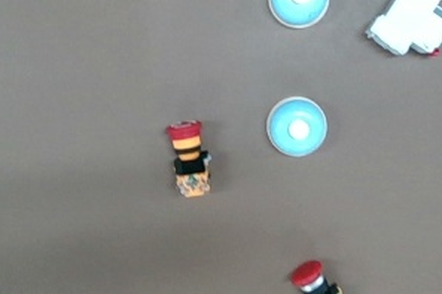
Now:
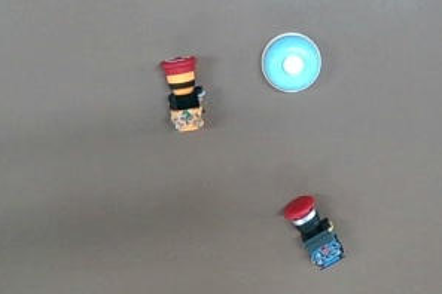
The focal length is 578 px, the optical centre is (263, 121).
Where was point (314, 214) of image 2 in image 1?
[322, 280]
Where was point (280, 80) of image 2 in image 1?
[286, 145]
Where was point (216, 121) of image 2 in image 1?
[222, 185]
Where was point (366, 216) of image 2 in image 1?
[375, 280]
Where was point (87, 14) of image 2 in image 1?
[93, 80]
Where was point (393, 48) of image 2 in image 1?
[398, 111]
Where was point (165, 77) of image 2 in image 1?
[171, 142]
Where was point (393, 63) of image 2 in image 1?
[399, 125]
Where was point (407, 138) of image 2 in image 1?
[414, 201]
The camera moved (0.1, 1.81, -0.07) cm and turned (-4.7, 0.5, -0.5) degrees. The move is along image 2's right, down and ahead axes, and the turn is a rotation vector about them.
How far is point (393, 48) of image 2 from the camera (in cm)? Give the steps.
In image 1: (398, 111)
Lens distortion: small
Without the rotation = (398, 111) rotated by (4.7, -0.5, 0.5) degrees = (394, 65)
Disparity in y = 65 − 48 = 17 px
Pixels from centre = 65 − 121 = -56 px
Depth = (focal length × move down − pixels from centre × move ahead) / disparity = (578 × 1.81 − (-56) × (-0.07)) / 17 = (1046.18 − 3.92) / 17 = 1042.26 / 17 = 61.3 cm
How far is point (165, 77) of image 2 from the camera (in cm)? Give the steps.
In image 1: (171, 142)
Lens distortion: small
Without the rotation = (171, 142) rotated by (4.7, -0.5, 0.5) degrees = (166, 94)
Disparity in y = 94 − 77 = 17 px
Pixels from centre = 94 − 121 = -27 px
Depth = (focal length × move down − pixels from centre × move ahead) / disparity = (578 × 1.81 − (-27) × (-0.07)) / 17 = (1046.18 − 1.89) / 17 = 1044.29 / 17 = 61.4 cm
